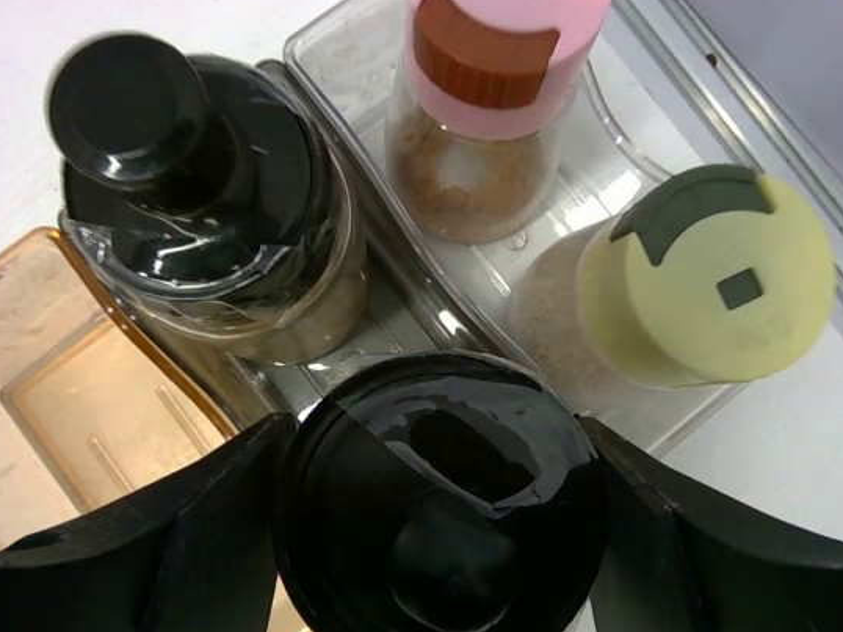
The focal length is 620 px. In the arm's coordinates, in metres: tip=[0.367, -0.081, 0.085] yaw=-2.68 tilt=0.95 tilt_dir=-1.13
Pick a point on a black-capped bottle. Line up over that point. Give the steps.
Black-capped bottle: at (436, 504)
Where the gripper would land: (430, 429)
Gap right in the picture ~ 0.001 m
Gap up in the picture ~ -0.012 m
Picture right, in the arm's axes = (cos(yaw), sin(yaw)) = (cos(-2.68), sin(-2.68)) = (-0.895, -0.445)
Picture up, in the arm's axes = (-sin(yaw), cos(yaw)) = (0.445, -0.895)
Move = gap right * picture right + gap up * picture up = 0.001 * (-0.895, -0.445) + (-0.012) * (0.445, -0.895) = (-0.006, 0.010) m
New position = tip + move = (0.367, -0.081) + (-0.006, 0.010) = (0.361, -0.071) m
Distance to move = sqrt((-0.006)**2 + 0.010**2) = 0.012 m
Lined up already (within 0.02 m)? 0.012 < 0.02, so yes
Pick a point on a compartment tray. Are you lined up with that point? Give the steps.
Compartment tray: at (44, 377)
Where the gripper would land: (430, 429)
Gap right in the picture ~ -0.145 m
Gap up in the picture ~ 0.016 m
Picture right, in the arm's axes = (cos(yaw), sin(yaw)) = (cos(-2.68), sin(-2.68)) = (-0.895, -0.445)
Picture up, in the arm's axes = (-sin(yaw), cos(yaw)) = (0.445, -0.895)
Move = gap right * picture right + gap up * picture up = -0.145 * (-0.895, -0.445) + 0.016 * (0.445, -0.895) = (0.137, 0.050) m
New position = tip + move = (0.367, -0.081) + (0.137, 0.050) = (0.504, -0.031) m
Distance to move = sqrt(0.137**2 + 0.050**2) = 0.146 m
Lined up (within 0.02 m)? 0.146 >= 0.02, so no
